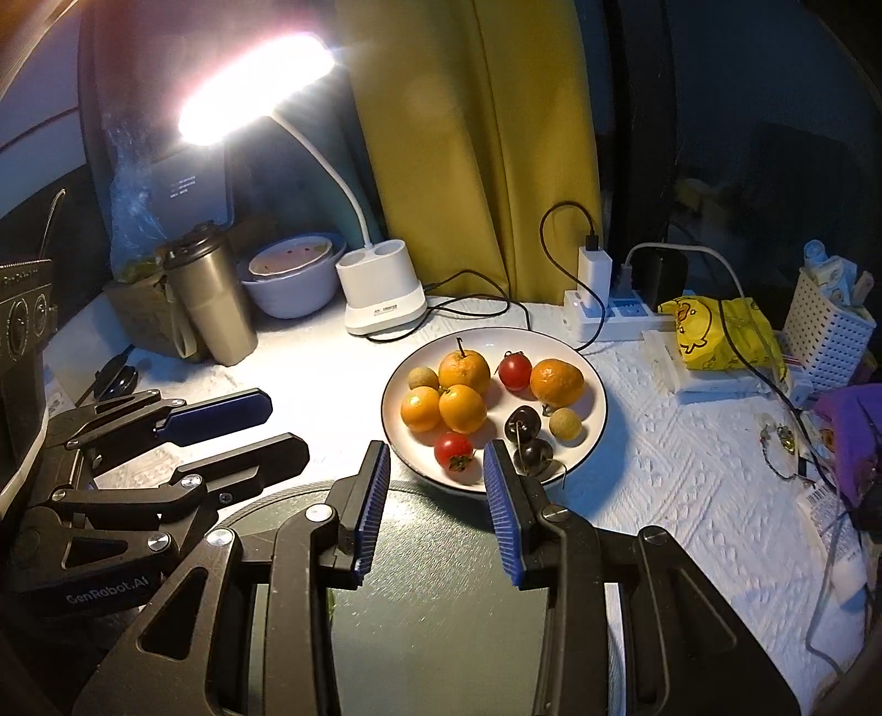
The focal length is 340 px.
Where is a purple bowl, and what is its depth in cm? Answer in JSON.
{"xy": [298, 294], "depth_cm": 39.1}
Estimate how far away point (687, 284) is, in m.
0.287
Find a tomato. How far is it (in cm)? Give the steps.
Pixel: (455, 451)
Endpoints: (438, 440), (469, 463)
Size in the image = sqrt((469 - 438)**2 + (463 - 440)**2) = 39 px
Physical size ~ 2.6 cm
Depth = focal length * physical size / size in the image = 340 * 2.6 / 39 = 22.7 cm
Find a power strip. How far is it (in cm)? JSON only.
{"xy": [629, 316], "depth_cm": 31.6}
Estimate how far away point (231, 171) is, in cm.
39.3
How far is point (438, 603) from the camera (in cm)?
16.2
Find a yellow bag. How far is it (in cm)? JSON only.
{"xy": [705, 349], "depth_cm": 23.2}
